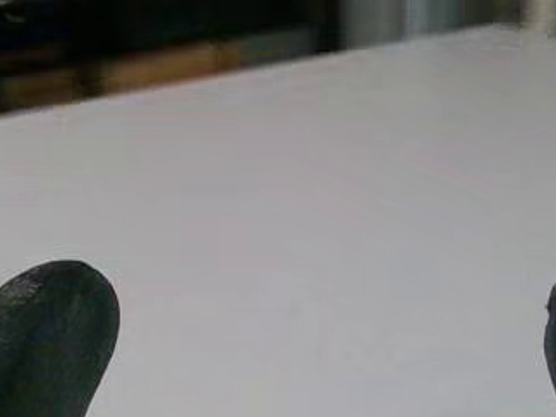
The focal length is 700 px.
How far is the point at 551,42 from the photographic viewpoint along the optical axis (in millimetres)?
916

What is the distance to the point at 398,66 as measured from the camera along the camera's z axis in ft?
2.905

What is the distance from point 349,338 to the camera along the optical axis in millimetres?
359

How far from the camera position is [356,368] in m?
0.337

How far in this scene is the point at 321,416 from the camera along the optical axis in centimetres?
30.9

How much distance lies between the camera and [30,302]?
81 millimetres

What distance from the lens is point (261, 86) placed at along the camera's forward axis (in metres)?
0.864
